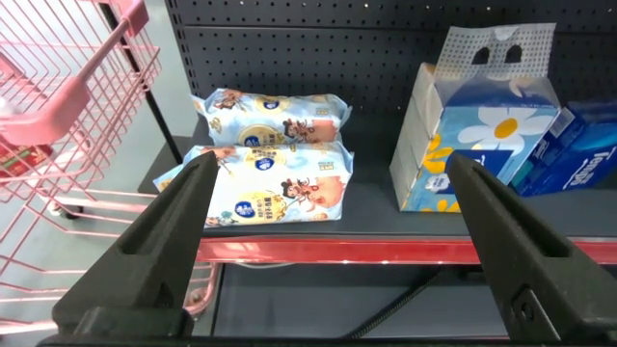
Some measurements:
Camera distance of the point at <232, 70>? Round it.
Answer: Approx. 60 cm
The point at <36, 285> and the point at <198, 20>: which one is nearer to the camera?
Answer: The point at <198, 20>
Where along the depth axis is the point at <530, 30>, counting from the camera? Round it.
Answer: Approx. 35 cm
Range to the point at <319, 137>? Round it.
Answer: Approx. 50 cm
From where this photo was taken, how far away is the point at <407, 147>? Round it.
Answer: Approx. 46 cm
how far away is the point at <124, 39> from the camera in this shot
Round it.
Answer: Approx. 46 cm
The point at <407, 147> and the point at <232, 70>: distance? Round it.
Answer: Approx. 36 cm
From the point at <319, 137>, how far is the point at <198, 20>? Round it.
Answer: Approx. 29 cm
